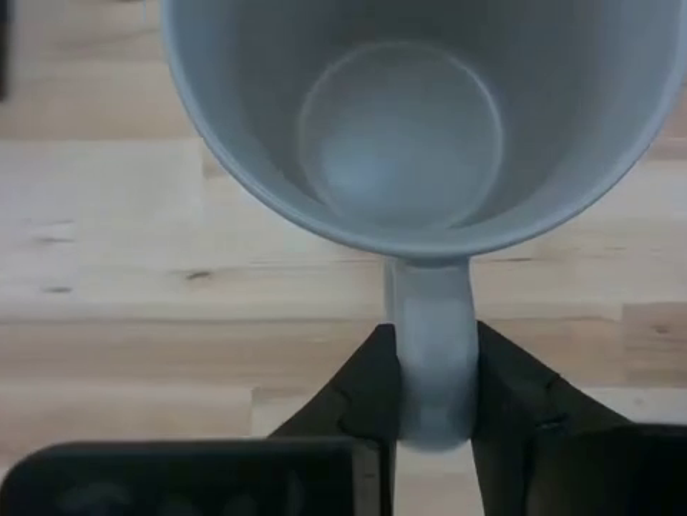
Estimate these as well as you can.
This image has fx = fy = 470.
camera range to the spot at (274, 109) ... 0.13 metres
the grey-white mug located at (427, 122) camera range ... 0.15 metres
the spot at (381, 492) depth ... 0.06 metres
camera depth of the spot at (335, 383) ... 0.07 metres
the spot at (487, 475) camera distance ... 0.07 metres
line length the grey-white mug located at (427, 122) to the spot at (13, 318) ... 0.24 metres
